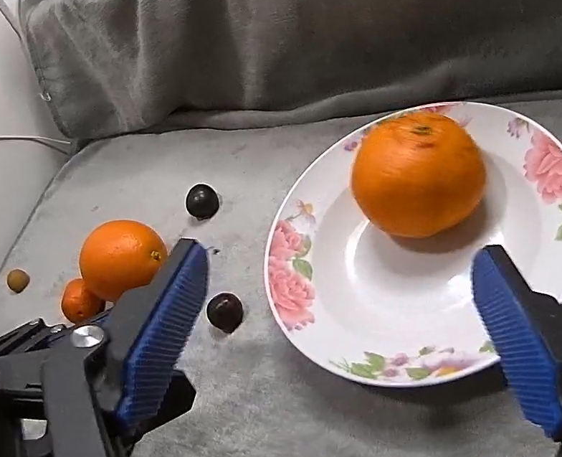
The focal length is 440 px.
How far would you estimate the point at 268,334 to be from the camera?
267mm

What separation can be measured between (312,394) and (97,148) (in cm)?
45.9

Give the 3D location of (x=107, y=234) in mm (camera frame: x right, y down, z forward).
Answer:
(-132, 10, 320)

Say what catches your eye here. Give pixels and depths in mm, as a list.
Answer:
- floral plate (429, 298): 224 mm

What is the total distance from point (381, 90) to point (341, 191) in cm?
10.5

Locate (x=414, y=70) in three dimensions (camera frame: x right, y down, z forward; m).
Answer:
(0.100, -0.116, 0.304)

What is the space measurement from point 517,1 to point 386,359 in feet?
0.727

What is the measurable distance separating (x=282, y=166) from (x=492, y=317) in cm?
27.7

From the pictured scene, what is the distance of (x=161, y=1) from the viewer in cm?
32.4

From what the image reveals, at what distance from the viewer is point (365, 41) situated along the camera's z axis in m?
0.290

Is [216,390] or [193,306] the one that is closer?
[193,306]

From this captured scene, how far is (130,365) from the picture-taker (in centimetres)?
7.8

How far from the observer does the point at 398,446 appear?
0.620 feet

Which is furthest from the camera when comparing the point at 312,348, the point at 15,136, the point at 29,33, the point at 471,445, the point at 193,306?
the point at 15,136

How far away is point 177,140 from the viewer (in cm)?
46.1

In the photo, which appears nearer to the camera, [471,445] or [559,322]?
[559,322]

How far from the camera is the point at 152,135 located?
1.629 feet

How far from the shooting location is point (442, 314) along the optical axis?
0.696 feet
